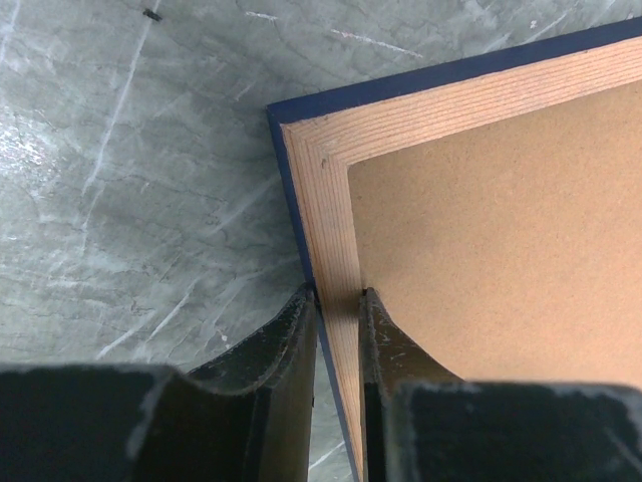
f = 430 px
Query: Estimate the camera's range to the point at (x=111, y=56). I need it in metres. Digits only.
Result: 0.102
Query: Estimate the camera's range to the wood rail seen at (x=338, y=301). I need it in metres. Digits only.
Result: 0.146
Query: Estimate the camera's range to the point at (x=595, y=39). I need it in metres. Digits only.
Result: 0.126
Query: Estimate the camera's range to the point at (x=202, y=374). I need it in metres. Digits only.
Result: 0.078
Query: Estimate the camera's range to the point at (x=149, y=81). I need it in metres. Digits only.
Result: 0.107
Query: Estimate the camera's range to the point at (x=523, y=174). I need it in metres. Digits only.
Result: 0.150
